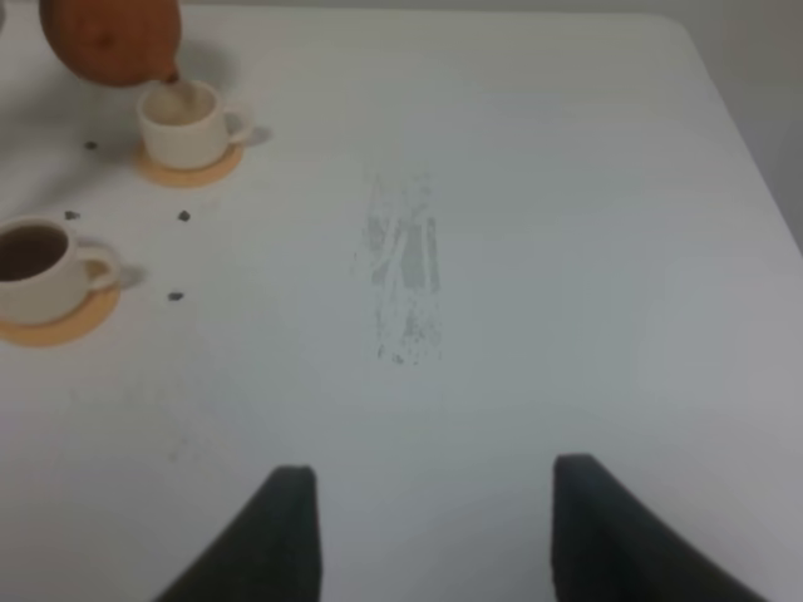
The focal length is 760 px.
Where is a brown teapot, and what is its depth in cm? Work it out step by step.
Position in the image: (113, 43)
Edge pixels: (49, 43), (178, 43)
Apparent span = 178 − 49 = 129 px
Physical span ≈ 7.0 cm
Distance from the camera = focal length × physical span ÷ apparent span = 760 × 7.0 ÷ 129 = 41.2 cm
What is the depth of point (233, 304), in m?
0.456
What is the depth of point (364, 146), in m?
0.560
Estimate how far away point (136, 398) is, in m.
0.411
